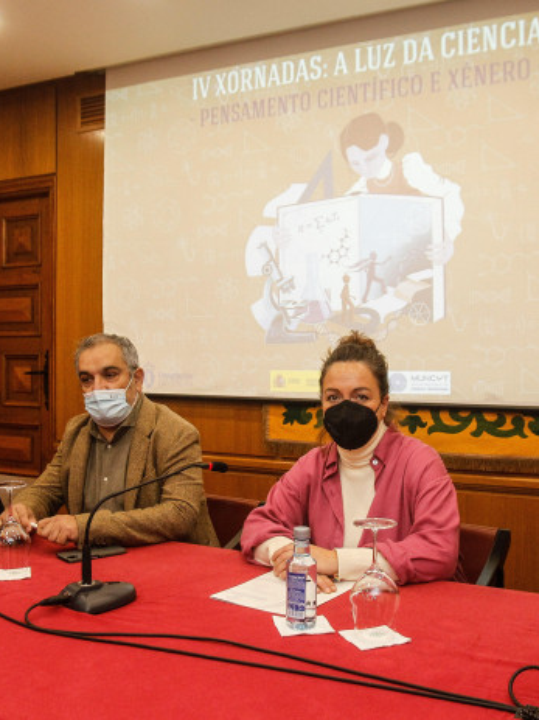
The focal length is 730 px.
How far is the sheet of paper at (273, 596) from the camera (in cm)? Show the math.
Endpoints: (211, 597), (353, 583)
Real size ≈ 33.0 cm
Size in pixels = √((353 - 211)² + (597 - 583)²) = 143 px
Distance from the camera = focal length · real size / size in pixels = 730 · 33.0 / 143 = 168.5 cm
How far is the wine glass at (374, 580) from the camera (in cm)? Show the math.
Endpoints: (374, 517), (374, 629)
Real size ≈ 22.0 cm
Size in pixels = 629 - 517 = 112 px
Distance from the camera = focal length · real size / size in pixels = 730 · 22.0 / 112 = 143.4 cm
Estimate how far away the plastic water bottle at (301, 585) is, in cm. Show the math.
Endpoints: (301, 525), (301, 631)
Real size ≈ 21.2 cm
Size in pixels = 631 - 525 = 106 px
Distance from the camera = focal length · real size / size in pixels = 730 · 21.2 / 106 = 146.0 cm
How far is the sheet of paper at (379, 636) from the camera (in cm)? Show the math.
Endpoints: (338, 631), (410, 640)
Real size ≈ 14.0 cm
Size in pixels = √((410 - 338)² + (640 - 631)²) = 73 px
Distance from the camera = focal length · real size / size in pixels = 730 · 14.0 / 73 = 140.0 cm
